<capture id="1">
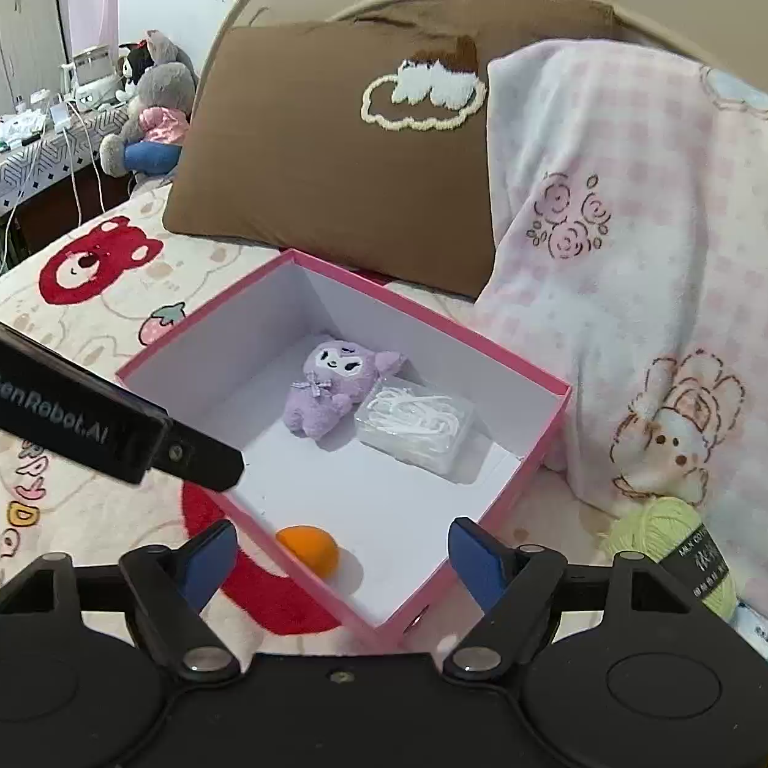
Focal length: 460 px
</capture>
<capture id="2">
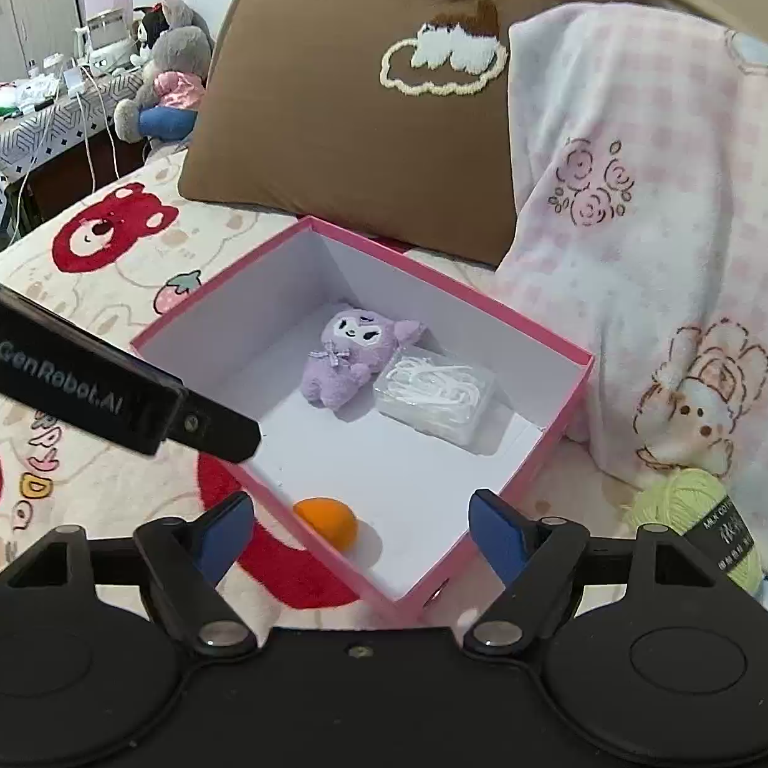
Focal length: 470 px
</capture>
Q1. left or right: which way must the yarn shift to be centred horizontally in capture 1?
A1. Left.

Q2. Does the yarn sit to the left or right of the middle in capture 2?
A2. Right.

